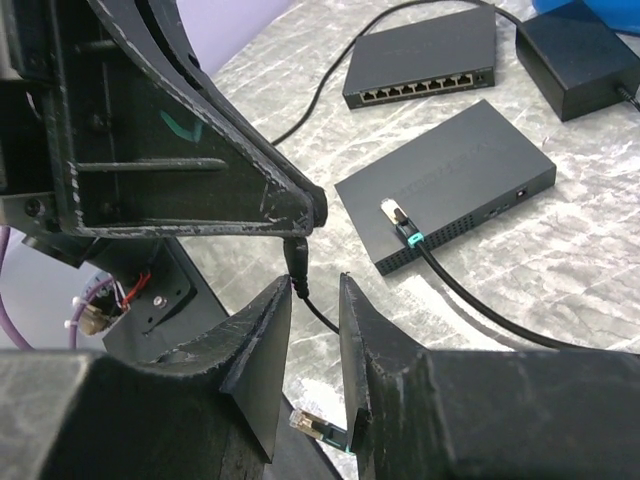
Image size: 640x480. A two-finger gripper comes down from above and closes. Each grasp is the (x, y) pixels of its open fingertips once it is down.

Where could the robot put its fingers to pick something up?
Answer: [[291, 397], [378, 474]]

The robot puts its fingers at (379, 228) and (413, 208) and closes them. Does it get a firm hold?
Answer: Yes

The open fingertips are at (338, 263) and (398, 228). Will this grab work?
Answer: No

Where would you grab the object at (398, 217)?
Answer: [[394, 251], [430, 225]]

